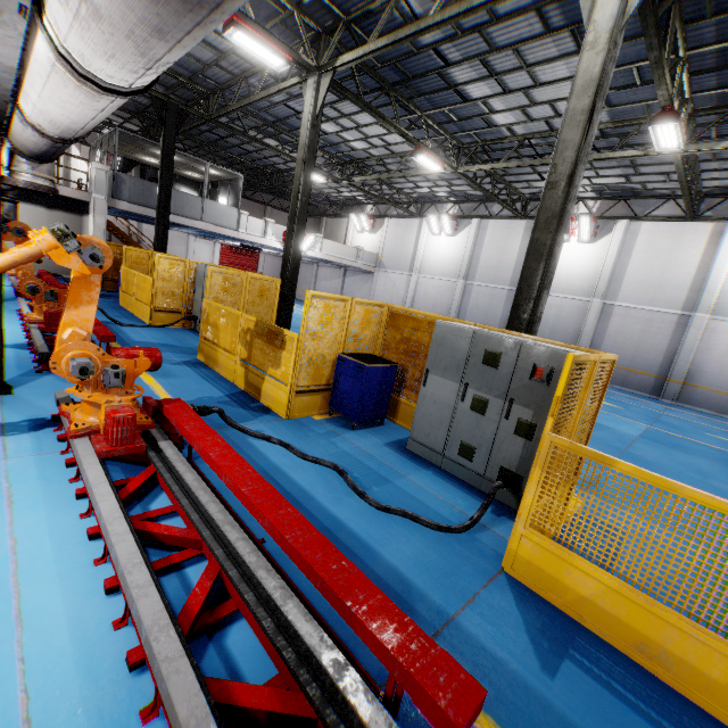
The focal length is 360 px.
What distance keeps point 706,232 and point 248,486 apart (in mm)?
21424

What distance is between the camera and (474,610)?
10.2 feet

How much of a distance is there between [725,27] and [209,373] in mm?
13251

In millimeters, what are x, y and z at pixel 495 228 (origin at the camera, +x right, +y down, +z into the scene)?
(8087, -8367, 22406)

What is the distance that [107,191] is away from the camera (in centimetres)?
1723

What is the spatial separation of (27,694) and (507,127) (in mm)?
17177

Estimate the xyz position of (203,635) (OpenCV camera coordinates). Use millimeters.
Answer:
(-1091, 1839, 2467)

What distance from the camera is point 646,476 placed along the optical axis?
285cm

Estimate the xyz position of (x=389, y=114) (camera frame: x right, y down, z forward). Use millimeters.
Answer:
(1006, -9812, 14305)

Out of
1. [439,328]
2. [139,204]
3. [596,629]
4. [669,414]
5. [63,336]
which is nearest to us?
[596,629]

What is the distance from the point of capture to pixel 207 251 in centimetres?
3141

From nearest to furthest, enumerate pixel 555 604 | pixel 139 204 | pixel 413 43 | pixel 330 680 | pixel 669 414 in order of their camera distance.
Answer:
pixel 330 680 < pixel 555 604 < pixel 413 43 < pixel 669 414 < pixel 139 204

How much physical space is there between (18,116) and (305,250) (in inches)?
848

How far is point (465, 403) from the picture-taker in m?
5.31

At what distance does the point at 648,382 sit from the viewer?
56.7ft

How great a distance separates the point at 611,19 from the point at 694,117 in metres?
8.60

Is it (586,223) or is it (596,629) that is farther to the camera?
(586,223)

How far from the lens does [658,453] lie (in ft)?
28.3

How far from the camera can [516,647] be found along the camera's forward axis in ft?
9.30

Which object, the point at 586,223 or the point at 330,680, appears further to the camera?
the point at 586,223

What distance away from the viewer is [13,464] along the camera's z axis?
380 cm

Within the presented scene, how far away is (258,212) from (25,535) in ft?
115

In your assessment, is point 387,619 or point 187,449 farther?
point 187,449
